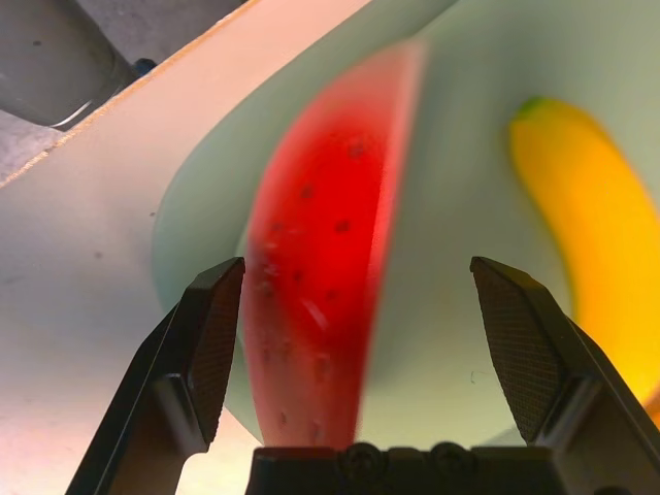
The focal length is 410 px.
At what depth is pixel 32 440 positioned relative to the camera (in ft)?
0.50

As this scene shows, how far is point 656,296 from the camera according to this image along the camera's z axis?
0.642 feet

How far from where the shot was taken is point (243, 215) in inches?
5.80

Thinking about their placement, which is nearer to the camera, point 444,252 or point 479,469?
point 479,469

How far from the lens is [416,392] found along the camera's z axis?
18.2 centimetres

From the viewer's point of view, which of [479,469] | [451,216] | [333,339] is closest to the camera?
[479,469]

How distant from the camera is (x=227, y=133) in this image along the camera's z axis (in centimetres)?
14.0

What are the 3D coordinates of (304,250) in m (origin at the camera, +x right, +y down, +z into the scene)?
(-0.006, 0.001, 0.132)

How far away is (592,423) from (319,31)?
0.441 feet

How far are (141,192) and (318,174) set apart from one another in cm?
6.1

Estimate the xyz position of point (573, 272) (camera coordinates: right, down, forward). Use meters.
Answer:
(0.114, 0.012, 0.183)

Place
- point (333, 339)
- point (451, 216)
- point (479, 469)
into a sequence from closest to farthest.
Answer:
point (479, 469), point (333, 339), point (451, 216)

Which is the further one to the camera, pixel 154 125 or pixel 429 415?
pixel 429 415

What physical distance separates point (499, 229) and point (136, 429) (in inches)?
5.96

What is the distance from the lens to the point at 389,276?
16.5 centimetres

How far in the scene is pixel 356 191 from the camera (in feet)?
0.43

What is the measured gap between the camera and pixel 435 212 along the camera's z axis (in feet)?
0.53

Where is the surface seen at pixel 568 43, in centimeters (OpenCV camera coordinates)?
(9.5, -7.9, 15.6)

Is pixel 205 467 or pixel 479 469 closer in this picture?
pixel 479 469

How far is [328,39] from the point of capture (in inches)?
5.47

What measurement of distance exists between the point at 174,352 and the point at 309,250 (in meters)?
0.06

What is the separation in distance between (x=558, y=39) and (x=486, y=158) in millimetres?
52

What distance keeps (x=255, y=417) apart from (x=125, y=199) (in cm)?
10.1
